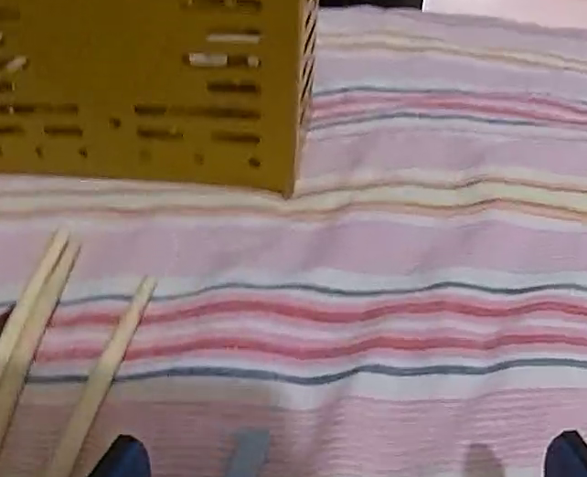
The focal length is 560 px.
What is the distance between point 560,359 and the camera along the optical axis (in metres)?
0.16

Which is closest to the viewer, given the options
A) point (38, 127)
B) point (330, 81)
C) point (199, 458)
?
point (199, 458)

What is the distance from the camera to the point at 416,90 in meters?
0.29

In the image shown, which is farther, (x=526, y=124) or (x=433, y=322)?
(x=526, y=124)

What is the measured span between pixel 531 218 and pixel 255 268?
0.11 meters

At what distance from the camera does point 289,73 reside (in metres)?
0.20

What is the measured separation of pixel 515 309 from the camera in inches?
6.78

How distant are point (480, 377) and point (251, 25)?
13.7 centimetres

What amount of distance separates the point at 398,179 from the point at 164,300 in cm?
10.8

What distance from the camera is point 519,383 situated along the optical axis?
5.92 inches

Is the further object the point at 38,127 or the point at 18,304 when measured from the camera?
the point at 38,127

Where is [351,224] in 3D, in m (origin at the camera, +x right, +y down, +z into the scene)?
(0.021, -0.005, 0.204)

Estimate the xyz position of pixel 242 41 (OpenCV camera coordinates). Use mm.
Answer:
(-19, -69, 189)

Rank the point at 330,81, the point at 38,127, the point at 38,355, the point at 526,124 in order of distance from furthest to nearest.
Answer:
the point at 330,81
the point at 526,124
the point at 38,127
the point at 38,355

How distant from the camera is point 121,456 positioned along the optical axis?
10.0cm

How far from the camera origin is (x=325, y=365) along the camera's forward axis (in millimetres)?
157

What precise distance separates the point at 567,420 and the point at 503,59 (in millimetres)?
252

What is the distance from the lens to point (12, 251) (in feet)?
0.63

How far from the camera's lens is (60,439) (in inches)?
5.32

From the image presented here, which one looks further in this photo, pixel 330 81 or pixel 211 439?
pixel 330 81

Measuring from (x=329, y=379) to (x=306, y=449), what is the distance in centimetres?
2.3

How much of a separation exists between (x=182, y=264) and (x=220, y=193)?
4.5cm

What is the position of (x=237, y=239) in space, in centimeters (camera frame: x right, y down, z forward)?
(-2.0, 0.0, 19.7)
